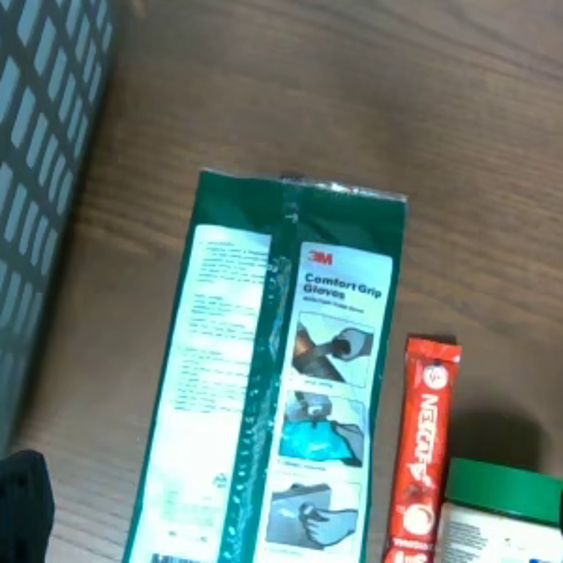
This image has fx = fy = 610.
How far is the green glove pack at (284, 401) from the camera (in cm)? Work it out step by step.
Real size: about 13.0 cm
Edges: (160, 388), (375, 412)
Apparent size = sqrt((375 - 160)^2 + (412 - 388)^2) = 216 px
Distance = focal length * real size / apparent size = 610 * 13.0 / 216 = 36.7 cm
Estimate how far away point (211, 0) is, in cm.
44.6
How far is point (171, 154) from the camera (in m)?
0.413
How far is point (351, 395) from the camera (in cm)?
36.7
